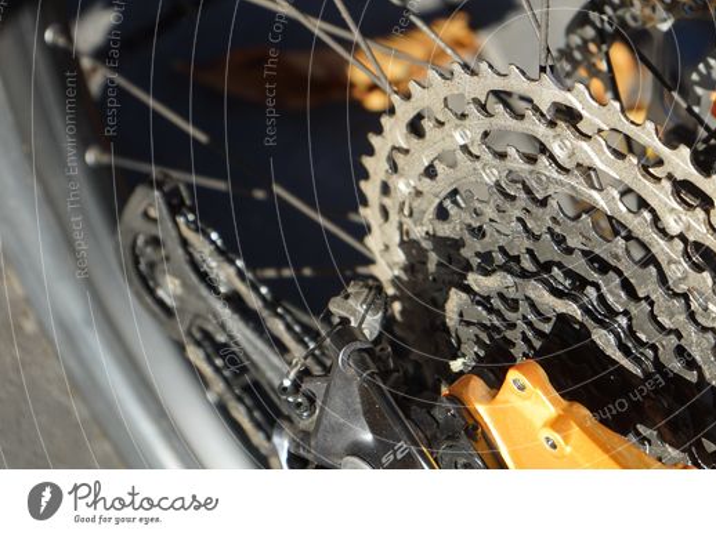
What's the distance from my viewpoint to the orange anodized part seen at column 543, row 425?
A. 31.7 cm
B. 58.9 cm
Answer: B. 58.9 cm
